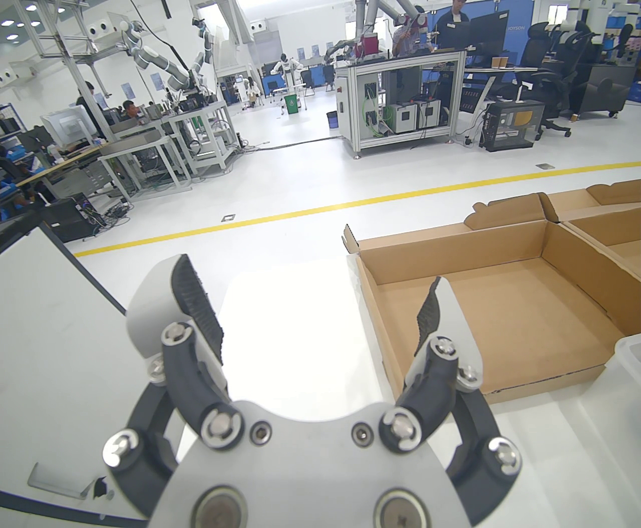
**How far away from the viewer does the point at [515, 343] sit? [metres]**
I'd estimate 0.29 m.

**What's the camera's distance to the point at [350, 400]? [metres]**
It's about 0.29 m away.

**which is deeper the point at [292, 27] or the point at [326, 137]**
I think the point at [292, 27].

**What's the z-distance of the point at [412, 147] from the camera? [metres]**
2.77 m from the camera.

